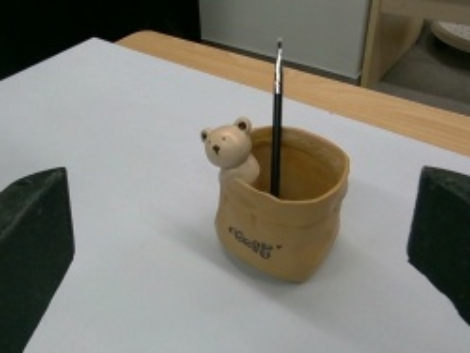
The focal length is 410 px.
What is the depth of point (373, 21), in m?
1.38
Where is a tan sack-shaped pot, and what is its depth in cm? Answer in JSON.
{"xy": [275, 231], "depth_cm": 23.8}
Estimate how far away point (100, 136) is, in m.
0.43
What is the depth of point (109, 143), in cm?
41.4
